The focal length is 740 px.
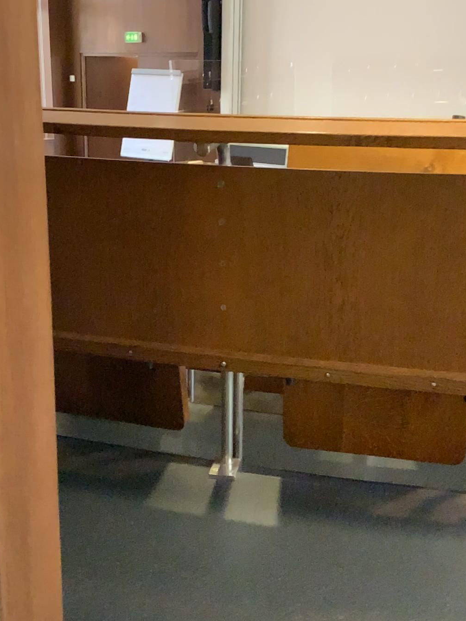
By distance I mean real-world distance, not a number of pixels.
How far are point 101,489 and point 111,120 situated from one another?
2.50 ft

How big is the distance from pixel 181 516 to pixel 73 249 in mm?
603

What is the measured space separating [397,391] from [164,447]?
2.69 ft

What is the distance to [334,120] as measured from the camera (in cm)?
130

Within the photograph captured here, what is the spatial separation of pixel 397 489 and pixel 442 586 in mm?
347

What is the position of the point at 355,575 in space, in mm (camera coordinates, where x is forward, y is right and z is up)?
(1329, 214, -461)

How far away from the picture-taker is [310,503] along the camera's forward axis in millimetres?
1562

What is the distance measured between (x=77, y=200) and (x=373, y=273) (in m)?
0.64

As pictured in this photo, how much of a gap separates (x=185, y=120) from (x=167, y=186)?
0.18 m

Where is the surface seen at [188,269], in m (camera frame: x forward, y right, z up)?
(1.56, -0.09, 0.09)

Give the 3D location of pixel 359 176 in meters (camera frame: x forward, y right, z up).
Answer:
(1.39, 0.24, 0.26)

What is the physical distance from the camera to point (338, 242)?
145 cm

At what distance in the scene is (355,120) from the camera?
51.1 inches

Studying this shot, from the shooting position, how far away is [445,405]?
164 centimetres

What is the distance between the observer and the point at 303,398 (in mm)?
1700

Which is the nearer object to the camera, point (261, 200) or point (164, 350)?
point (261, 200)

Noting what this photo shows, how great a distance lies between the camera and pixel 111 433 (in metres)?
2.07

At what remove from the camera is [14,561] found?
0.73 meters

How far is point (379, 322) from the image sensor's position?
4.91ft

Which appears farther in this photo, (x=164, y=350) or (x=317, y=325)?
(x=164, y=350)
